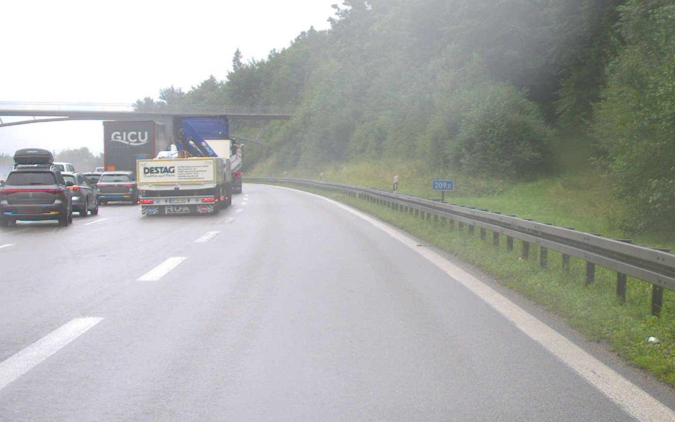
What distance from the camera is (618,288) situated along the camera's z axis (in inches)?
773

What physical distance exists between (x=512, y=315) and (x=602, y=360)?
408cm

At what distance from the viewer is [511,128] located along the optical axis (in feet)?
245

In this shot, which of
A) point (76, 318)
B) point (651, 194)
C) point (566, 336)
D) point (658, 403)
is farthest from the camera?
point (651, 194)

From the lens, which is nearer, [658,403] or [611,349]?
[658,403]

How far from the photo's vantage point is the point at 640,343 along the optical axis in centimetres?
1368

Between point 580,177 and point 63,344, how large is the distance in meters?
58.3

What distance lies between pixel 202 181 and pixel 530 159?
24885mm

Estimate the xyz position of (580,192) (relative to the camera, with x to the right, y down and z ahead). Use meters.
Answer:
(9.99, -0.75, 67.98)

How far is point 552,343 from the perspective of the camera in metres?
14.6

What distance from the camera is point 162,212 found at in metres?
53.9

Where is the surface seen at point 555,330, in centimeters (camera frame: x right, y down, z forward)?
(205, 112, 1564)

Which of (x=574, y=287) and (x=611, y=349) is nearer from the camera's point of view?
(x=611, y=349)

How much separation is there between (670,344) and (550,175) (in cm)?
6219

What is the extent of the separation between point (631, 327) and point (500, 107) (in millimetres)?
61190

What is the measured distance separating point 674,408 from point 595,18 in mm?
70347

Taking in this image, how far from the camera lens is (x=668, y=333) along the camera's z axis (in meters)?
13.7

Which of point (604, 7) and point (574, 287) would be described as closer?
point (574, 287)

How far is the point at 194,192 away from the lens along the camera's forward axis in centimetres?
5479

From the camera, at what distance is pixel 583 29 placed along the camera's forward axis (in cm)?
7854

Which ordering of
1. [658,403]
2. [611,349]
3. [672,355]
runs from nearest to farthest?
[658,403] < [672,355] < [611,349]

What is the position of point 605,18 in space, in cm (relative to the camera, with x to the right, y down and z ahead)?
(1179, -842, 7267)

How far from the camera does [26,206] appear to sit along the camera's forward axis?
145 ft
